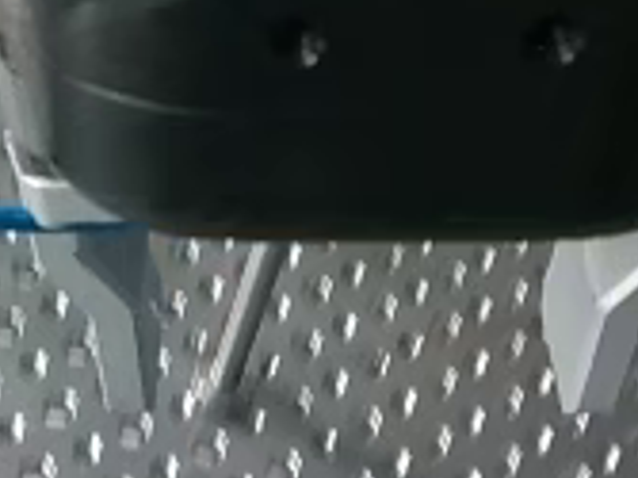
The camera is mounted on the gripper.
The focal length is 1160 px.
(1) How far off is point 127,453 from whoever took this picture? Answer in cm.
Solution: 28.8 cm
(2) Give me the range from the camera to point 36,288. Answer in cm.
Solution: 31.2 cm
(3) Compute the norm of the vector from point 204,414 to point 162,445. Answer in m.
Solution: 0.015 m
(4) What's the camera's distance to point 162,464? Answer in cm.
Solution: 28.9 cm
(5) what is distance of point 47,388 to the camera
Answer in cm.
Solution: 29.4 cm
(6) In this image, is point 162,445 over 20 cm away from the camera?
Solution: yes
